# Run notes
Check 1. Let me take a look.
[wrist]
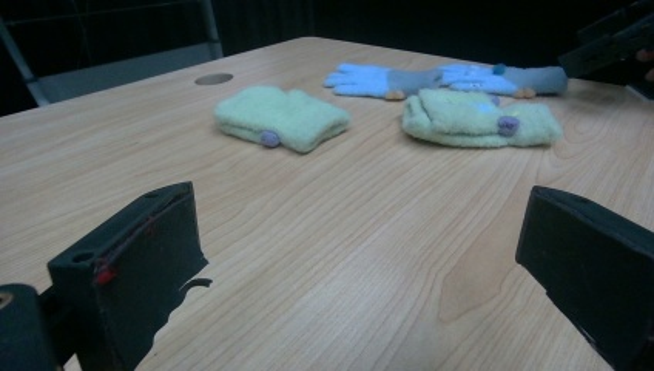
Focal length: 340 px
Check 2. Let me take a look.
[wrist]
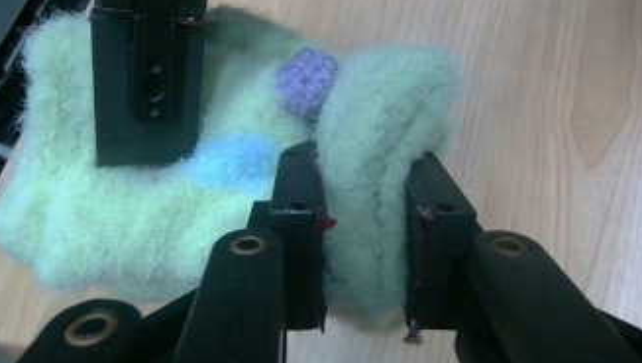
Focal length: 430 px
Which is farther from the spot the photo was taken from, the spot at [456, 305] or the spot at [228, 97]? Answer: The spot at [228, 97].
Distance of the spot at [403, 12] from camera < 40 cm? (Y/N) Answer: Y.
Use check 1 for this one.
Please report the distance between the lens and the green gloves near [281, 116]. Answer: Approx. 28.2 cm.
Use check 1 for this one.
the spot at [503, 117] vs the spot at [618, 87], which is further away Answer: The spot at [618, 87].
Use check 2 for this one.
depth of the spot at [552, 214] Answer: Approx. 19.4 cm.
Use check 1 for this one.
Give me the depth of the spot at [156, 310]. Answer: Approx. 7.4 cm.
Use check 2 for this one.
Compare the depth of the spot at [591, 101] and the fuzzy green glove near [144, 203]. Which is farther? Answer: The spot at [591, 101].
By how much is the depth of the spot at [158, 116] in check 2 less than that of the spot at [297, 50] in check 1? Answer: 45.1 cm.
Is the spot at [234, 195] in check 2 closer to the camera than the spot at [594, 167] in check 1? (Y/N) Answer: Y.
